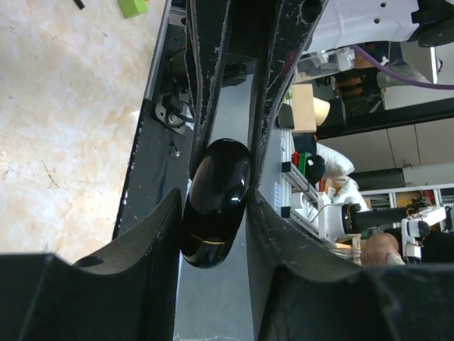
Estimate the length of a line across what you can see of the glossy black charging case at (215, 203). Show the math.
Actual span ≈ 5.3 cm
Edge pixels: (201, 267), (230, 139)
Span in the image = √((230 - 201)² + (267 - 139)²) = 131 px
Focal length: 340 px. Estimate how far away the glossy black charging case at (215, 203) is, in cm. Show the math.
Depth = focal length · actual span / span in the image = 340 · 5.3 / 131 = 13.8 cm
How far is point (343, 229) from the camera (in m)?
1.021
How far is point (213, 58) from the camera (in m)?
0.134
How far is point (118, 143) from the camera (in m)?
0.418
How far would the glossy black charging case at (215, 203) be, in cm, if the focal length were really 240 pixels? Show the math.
Depth = focal length · actual span / span in the image = 240 · 5.3 / 131 = 9.7 cm
